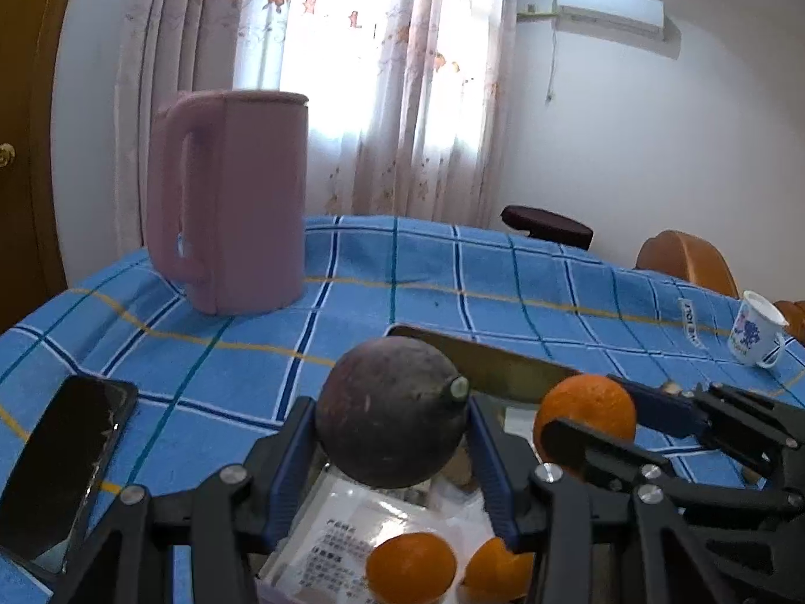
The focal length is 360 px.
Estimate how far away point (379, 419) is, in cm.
9.4
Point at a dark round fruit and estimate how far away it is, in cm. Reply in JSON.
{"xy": [393, 400], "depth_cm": 9.5}
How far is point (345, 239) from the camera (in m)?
0.448
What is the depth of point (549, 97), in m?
2.067
